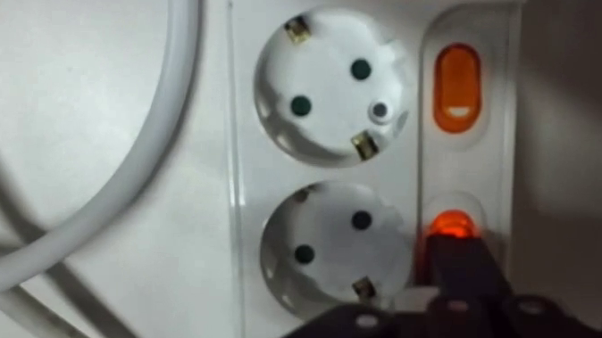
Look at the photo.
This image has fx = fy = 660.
<question>Compute the depth of the glowing orange switch at 454,225 in camera coordinates. In centimeters, please. Just the number.</question>
<answer>16.5</answer>
<question>Report the point-to-point distance between point 79,116 and the glowing orange switch at 454,225. In centimeters, please. Just the number.</question>
<answer>11.2</answer>
<question>From the camera, how far is point 244,159 (centimeters)? Just the number.</question>
<answer>16.7</answer>
<question>distance from camera to point 287,5 (centimeters)? Just the number.</question>
<answer>16.0</answer>
<question>Work out how far point 10,61 is from the camera's viewpoint. In centimeters, please. Just the number.</question>
<answer>19.5</answer>
<question>what depth is point 53,292 at
In centimeters, please. Just the number.</question>
<answer>20.5</answer>
<question>What depth does the camera see point 179,53 at (centimeters)? Just the number.</question>
<answer>18.8</answer>
<question>Is point 597,181 more distant from the camera than 40 centimetres?</question>
<answer>no</answer>
